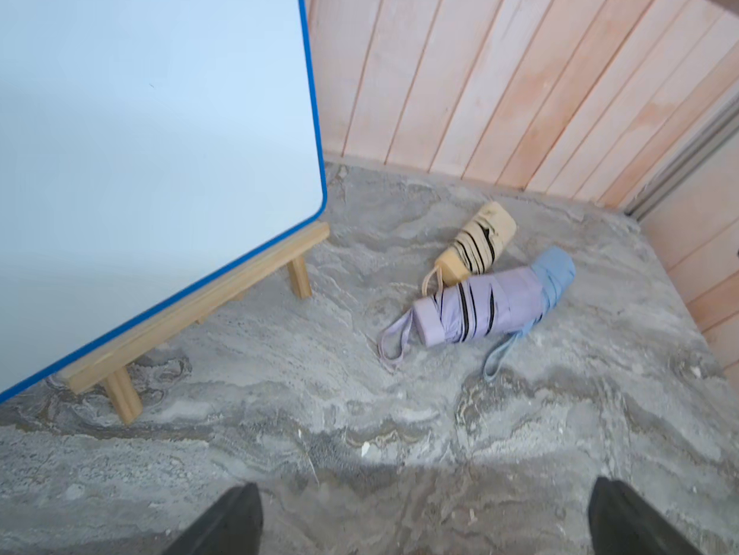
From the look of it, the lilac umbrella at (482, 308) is 44.6 centimetres from the camera.
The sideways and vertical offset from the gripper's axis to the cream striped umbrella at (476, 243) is 6.7 centimetres to the right and 11.6 centimetres down.
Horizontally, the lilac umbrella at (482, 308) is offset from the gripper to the right.
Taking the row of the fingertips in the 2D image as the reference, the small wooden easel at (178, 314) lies above it.
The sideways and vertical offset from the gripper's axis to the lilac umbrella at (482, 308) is 6.4 centimetres to the right and 14.8 centimetres down.
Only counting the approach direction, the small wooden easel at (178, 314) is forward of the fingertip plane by 17.9 centimetres.
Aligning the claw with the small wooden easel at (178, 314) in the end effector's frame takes 17.6 centimetres to the left and 6.6 centimetres down.
